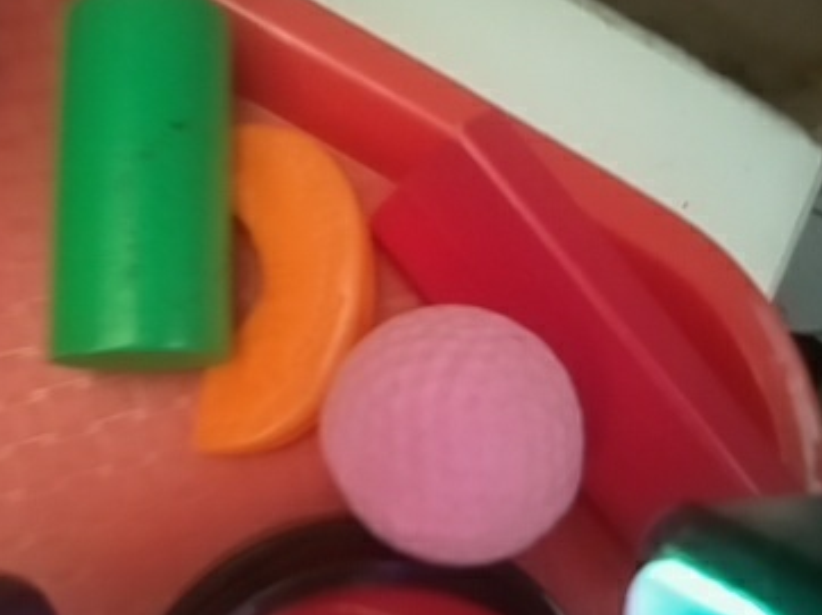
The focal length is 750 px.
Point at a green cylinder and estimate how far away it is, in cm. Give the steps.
Location: (144, 230)
Edge pixels: (57, 174), (228, 174)
Size in the image = 228 - 57 = 171 px
Physical size ≈ 2.7 cm
Depth = focal length * physical size / size in the image = 750 * 2.7 / 171 = 11.8 cm
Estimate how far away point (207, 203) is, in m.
0.123
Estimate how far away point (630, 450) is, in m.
0.131
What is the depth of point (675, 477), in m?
0.129
